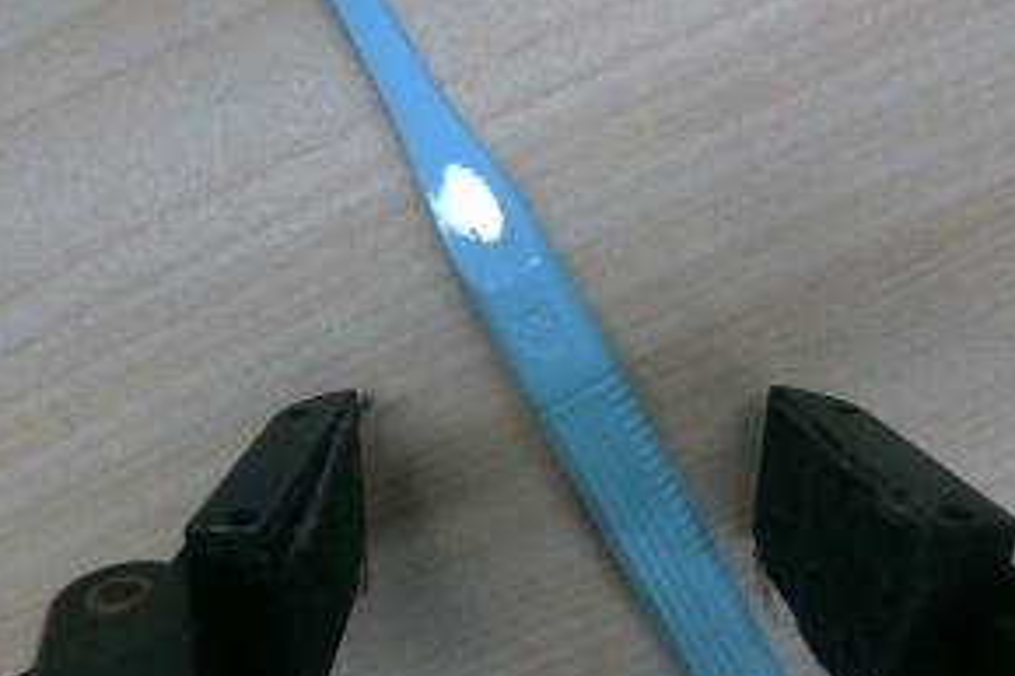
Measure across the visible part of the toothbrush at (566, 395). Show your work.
Actual span ≈ 1.3 cm
Edge pixels: (537, 412), (616, 367)
Span in the image = sqrt((616 - 537)^2 + (412 - 367)^2) = 91 px
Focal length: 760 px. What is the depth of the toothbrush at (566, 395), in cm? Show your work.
Depth = focal length * actual span / span in the image = 760 * 1.3 / 91 = 10.9 cm
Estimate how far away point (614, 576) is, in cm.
11.2
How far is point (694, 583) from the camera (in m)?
0.109
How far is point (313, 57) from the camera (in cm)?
10.3
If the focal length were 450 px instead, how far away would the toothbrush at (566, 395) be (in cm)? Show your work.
Depth = focal length * actual span / span in the image = 450 * 1.3 / 91 = 6.4 cm
